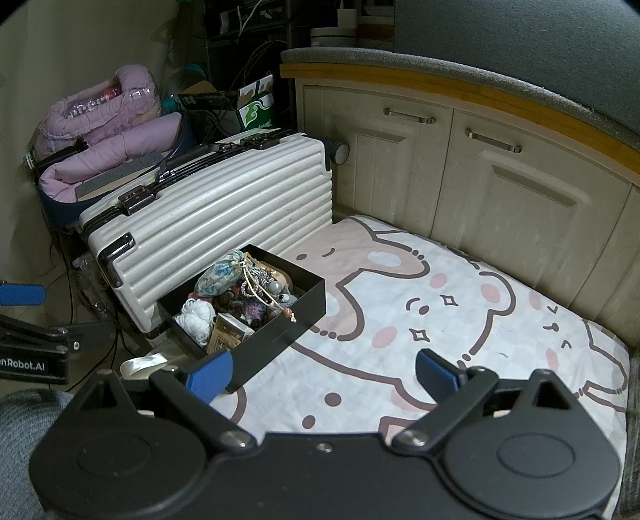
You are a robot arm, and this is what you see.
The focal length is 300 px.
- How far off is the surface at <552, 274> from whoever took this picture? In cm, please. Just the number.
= 46.1
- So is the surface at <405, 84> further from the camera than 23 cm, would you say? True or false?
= true
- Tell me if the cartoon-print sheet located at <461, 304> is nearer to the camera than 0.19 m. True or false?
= false
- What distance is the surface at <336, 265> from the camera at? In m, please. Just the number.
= 0.570
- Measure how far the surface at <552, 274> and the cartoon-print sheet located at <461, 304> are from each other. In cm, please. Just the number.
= 21.4
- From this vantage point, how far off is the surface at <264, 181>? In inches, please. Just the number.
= 19.8
